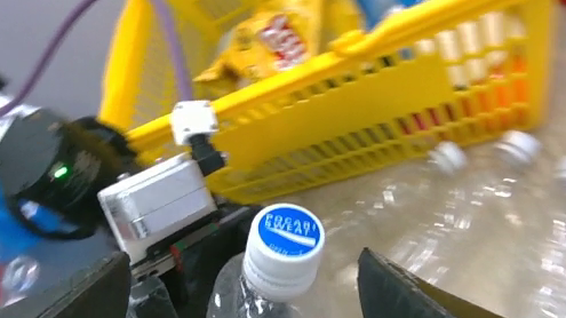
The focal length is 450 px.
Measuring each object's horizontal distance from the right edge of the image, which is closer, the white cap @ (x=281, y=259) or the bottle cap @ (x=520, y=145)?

the bottle cap

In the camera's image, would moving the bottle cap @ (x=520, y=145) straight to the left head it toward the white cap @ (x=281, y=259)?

yes

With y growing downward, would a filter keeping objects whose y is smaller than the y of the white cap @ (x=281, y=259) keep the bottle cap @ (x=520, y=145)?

yes

